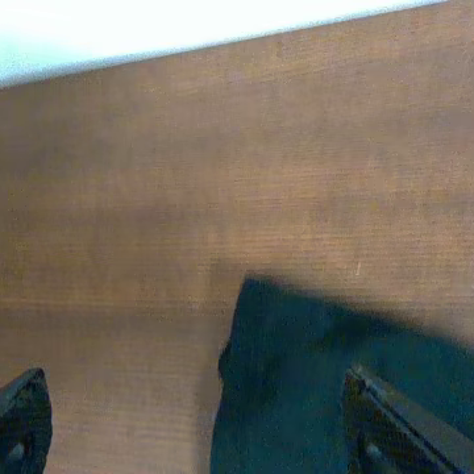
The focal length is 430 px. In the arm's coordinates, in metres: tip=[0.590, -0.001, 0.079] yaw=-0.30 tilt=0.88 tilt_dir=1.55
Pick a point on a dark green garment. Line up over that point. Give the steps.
Dark green garment: at (300, 336)
Spot straight below the gripper: (260, 398)
Error right in the picture ≈ 0.018 m
Error up in the picture ≈ 0.023 m
Picture right, in the arm's axes = (cos(yaw), sin(yaw)) = (cos(-0.30), sin(-0.30)) = (0.955, -0.296)
Picture up, in the arm's axes = (-sin(yaw), cos(yaw)) = (0.296, 0.955)
Move = error right * picture right + error up * picture up = 0.018 * (0.955, -0.296) + 0.023 * (0.296, 0.955) = (0.024, 0.017) m
Target = tip + move = (0.590, -0.001) + (0.024, 0.017) = (0.614, 0.016) m
Distance to move = sqrt(0.024^2 + 0.017^2) = 0.029 m
Lined up to begin with (within 0.02 m)? 0.029 >= 0.02, so no
